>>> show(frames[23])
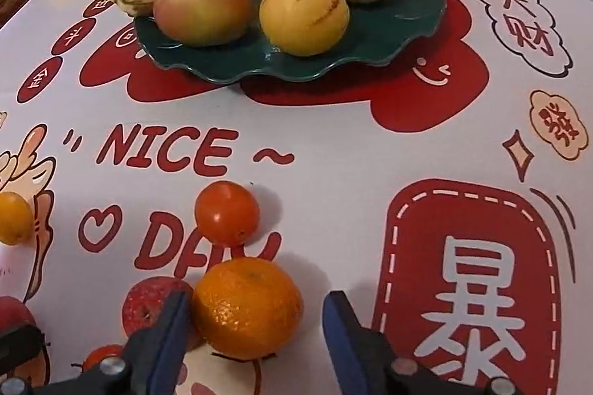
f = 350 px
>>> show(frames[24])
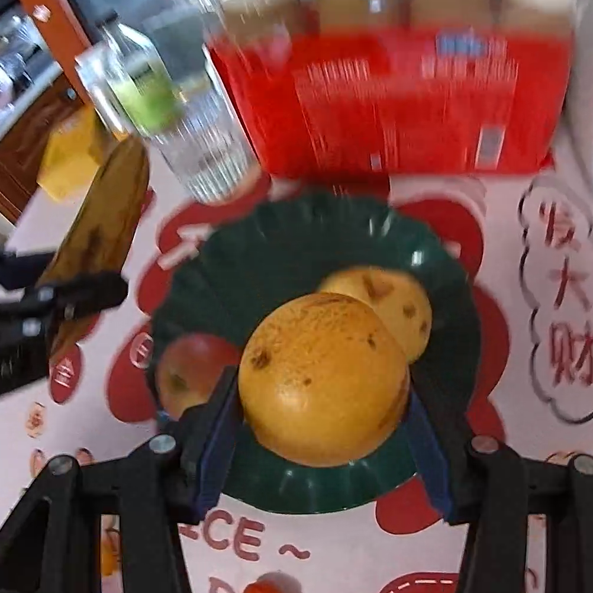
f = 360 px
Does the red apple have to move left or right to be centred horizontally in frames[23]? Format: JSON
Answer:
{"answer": "right"}
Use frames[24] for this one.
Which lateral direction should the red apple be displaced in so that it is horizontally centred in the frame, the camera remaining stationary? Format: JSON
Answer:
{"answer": "right"}
